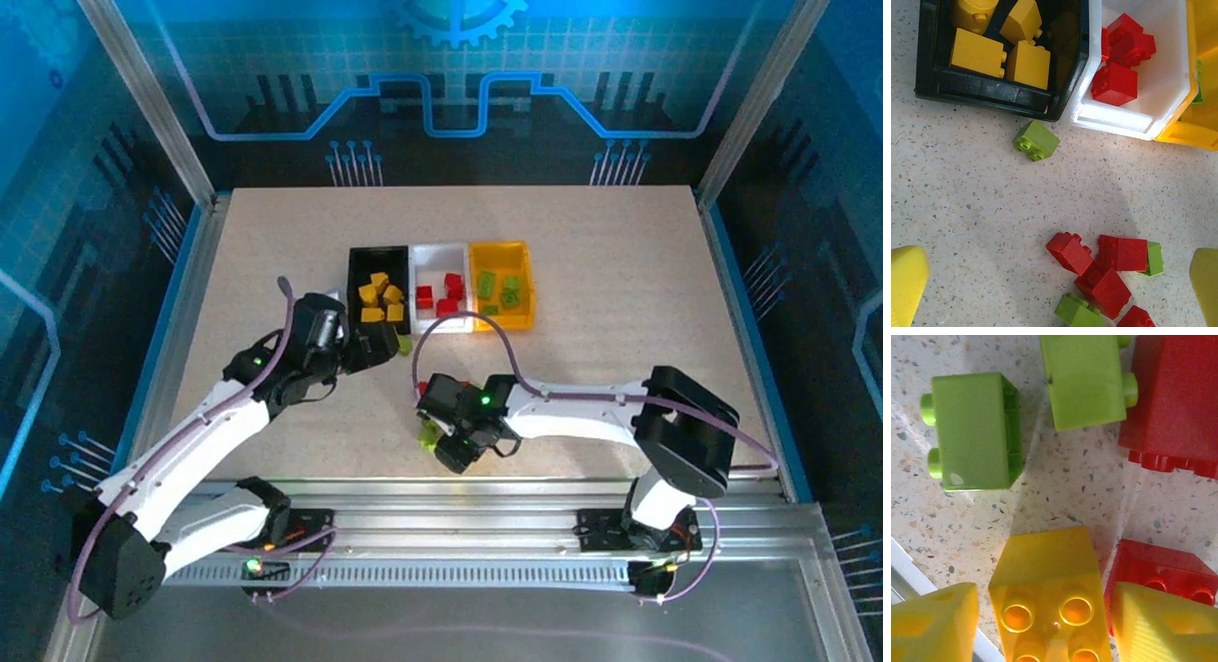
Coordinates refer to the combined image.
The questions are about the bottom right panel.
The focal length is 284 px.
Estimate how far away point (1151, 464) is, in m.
0.080
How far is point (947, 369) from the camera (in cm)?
10.3
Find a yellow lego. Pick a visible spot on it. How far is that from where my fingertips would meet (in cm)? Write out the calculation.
Where the fingertips would meet: pixel (1043, 596), depth ≈ 9.3 cm
Yellow lego: pixel (1046, 593), depth ≈ 7.8 cm
Ahead = object depth - fingertip depth = 7.8 - 9.3 = -1.5 cm
Right of the fingertips ≈ 0.0 cm
Down from the fingertips ≈ -0.6 cm
Straight-line distance = √(ahead² + right² + down²) = √((-1.5)² + 0.0² + (-0.6)²) = 1.6 cm
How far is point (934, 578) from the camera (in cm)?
12.2
